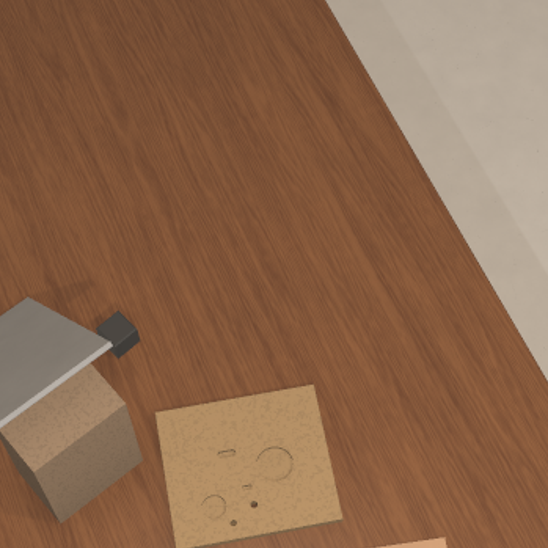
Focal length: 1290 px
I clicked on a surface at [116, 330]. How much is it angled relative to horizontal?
Approximately 1 degree
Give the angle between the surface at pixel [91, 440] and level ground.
Approximately 89 degrees
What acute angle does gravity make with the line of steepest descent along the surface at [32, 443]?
Approximately 90 degrees
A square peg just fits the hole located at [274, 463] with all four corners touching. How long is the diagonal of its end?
Approximately 3.4 centimetres
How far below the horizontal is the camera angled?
Approximately 61 degrees
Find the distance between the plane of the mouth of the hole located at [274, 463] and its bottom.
Approximately 0.4 centimetres
